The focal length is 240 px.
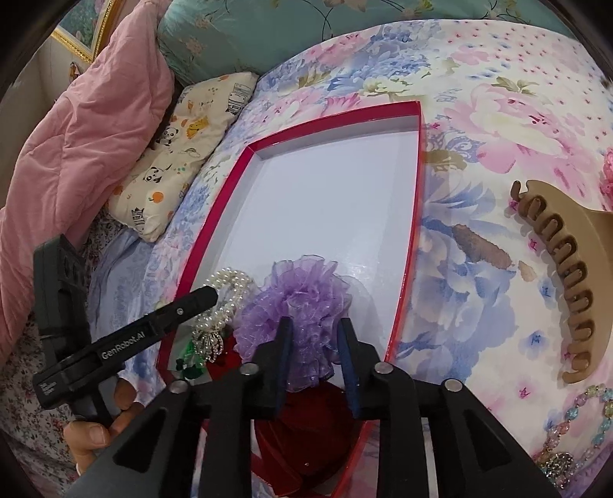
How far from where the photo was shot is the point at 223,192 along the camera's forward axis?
9.92 inches

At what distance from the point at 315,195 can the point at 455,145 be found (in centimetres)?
12.8

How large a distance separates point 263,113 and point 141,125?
0.993ft

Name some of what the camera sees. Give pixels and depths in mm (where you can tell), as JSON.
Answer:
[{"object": "beaded bracelet", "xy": [586, 417]}, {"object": "purple organza scrunchie", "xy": [295, 302], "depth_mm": 126}]

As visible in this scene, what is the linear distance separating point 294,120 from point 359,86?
0.340ft

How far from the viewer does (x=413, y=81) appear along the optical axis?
0.641 feet

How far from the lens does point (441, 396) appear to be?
63 mm

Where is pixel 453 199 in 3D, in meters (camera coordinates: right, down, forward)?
(0.095, -0.043, 0.134)

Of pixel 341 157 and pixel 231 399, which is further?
pixel 341 157

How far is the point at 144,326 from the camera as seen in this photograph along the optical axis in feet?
0.41

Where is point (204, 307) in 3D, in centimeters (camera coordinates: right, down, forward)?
(-8.7, 3.6, 17.6)

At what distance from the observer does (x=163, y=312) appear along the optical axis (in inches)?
5.77

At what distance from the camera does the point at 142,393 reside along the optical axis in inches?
9.29

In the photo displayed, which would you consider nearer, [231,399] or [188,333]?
[231,399]

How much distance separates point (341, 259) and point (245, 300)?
0.272 ft

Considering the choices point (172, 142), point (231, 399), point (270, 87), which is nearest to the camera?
point (231, 399)

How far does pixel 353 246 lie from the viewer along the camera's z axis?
6.35 inches

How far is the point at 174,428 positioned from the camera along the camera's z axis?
0.152 feet
